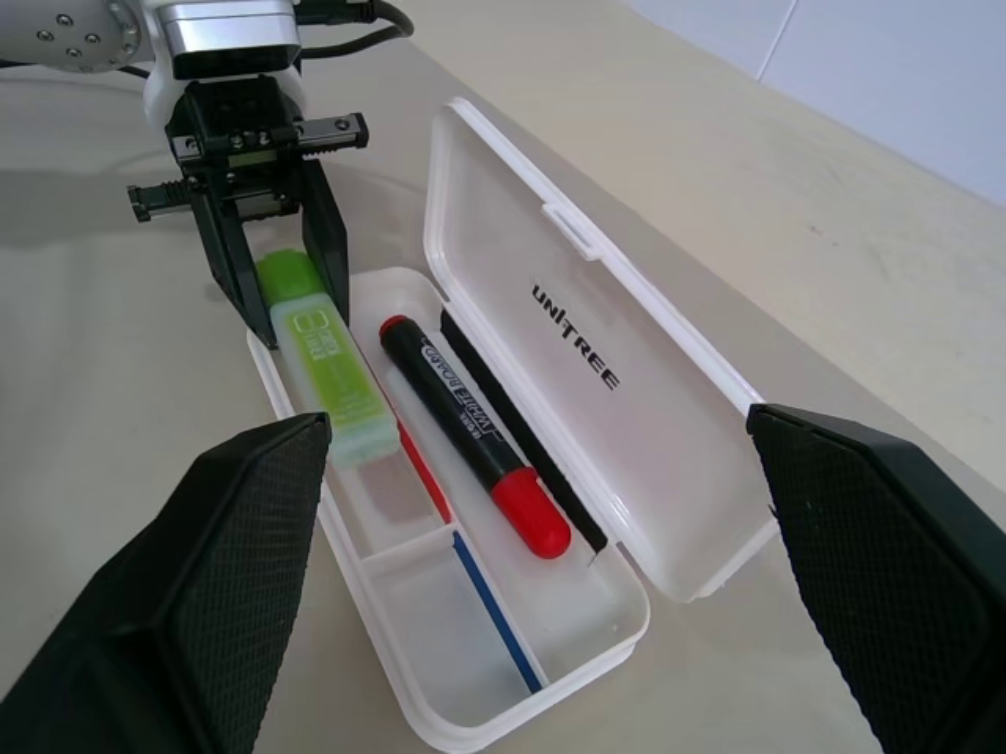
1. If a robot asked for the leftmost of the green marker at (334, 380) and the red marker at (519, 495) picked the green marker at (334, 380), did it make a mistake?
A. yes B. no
B. no
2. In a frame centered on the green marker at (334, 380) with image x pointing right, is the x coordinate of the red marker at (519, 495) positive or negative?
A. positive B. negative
A. positive
